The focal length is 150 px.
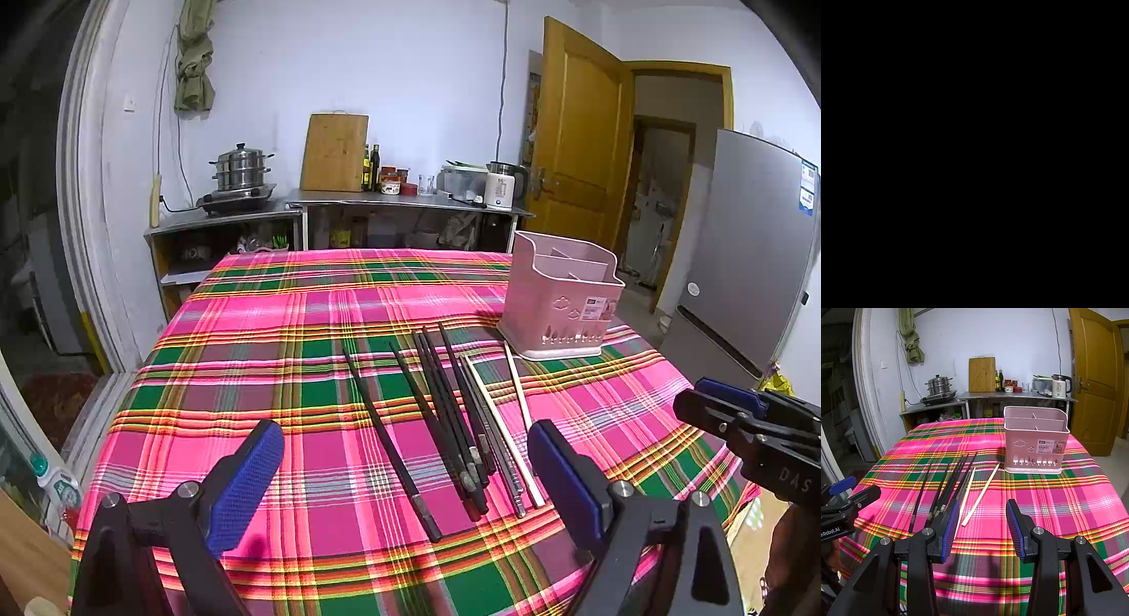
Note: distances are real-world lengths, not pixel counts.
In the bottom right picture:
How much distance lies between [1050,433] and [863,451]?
2.372m

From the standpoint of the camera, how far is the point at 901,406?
138.3 cm

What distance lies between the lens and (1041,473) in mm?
326

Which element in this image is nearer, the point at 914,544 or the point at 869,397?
the point at 914,544

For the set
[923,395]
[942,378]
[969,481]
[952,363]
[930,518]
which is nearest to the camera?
[930,518]

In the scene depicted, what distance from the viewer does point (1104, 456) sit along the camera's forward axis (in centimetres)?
144.7

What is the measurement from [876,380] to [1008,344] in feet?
4.808

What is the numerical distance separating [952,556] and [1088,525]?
0.247 m

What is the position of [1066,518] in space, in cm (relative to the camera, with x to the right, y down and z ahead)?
(16.9, 10.3, 21.6)

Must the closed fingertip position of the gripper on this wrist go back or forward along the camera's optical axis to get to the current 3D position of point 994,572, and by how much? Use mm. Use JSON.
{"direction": "forward", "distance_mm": 35}

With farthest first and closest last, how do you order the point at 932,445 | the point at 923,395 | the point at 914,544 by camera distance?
the point at 923,395
the point at 932,445
the point at 914,544

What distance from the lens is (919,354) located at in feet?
4.495

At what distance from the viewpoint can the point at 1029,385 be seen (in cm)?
148.9

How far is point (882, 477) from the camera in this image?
0.393 meters

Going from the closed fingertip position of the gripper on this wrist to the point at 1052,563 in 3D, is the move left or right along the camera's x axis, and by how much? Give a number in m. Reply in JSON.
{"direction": "right", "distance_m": 0.028}

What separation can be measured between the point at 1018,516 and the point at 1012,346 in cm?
187.7

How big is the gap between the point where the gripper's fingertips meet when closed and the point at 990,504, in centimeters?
15.2

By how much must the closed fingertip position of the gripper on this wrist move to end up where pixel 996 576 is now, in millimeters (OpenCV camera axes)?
(21, 120, 29)

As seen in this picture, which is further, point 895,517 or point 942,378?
point 942,378

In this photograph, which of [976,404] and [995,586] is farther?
[976,404]

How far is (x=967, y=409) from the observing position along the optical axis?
4.432 ft

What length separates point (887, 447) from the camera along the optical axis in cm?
132.7

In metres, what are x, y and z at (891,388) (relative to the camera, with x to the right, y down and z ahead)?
(-0.867, -0.767, 1.193)

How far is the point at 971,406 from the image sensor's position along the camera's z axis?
1.567m

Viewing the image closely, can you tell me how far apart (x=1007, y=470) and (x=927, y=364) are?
1.860m

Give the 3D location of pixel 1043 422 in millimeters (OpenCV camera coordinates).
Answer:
(159, -95, 307)

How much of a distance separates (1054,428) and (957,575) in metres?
0.360
